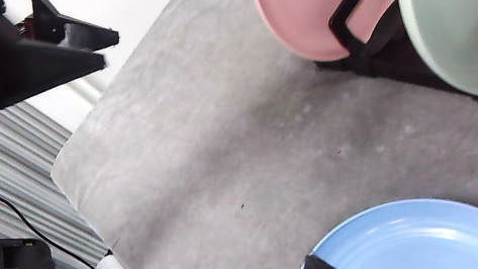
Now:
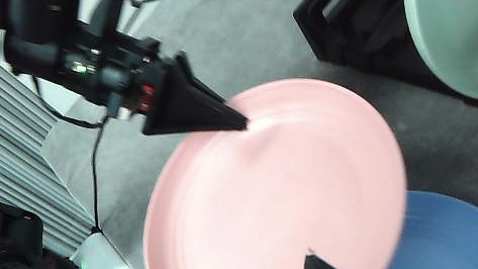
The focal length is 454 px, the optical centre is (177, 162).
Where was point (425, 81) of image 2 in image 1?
[431, 81]
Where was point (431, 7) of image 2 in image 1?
[425, 8]
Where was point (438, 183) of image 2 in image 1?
[450, 187]
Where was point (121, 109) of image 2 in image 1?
moved
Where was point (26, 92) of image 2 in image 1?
[37, 114]
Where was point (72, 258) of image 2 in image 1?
out of view
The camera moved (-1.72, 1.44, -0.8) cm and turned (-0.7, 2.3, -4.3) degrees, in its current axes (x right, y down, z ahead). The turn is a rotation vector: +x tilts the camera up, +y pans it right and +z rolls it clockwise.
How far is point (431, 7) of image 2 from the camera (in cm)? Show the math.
Match in image 1: (425, 8)
Lens distortion: small
With the camera's turn undone = (425, 8) rotated by (0.7, -2.3, 4.3) degrees = (414, 23)
Shift in x = 414 - 431 = -17 px
Pixels from centre = 414 - 177 = 237 px
Depth = (focal length * move right - pixels from centre * move ahead) / shift = (454 * (-1.72) - 237 * (-0.8)) / (-17) = (-780.88 - (-189.6)) / (-17) = -591.28 / (-17) = 34.8 cm
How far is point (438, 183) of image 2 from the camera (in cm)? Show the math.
Match in image 1: (450, 187)
Lens distortion: small
With the camera's turn undone = (450, 187) rotated by (0.7, -2.3, 4.3) degrees = (423, 200)
Shift in y = 200 - 183 = 17 px
Pixels from centre = 200 - 162 = 38 px
Depth = (focal length * move down - pixels from centre * move ahead) / shift = (454 * 1.44 - 38 * (-0.8)) / 17 = (653.76 - (-30.4)) / 17 = 684.16 / 17 = 40.2 cm
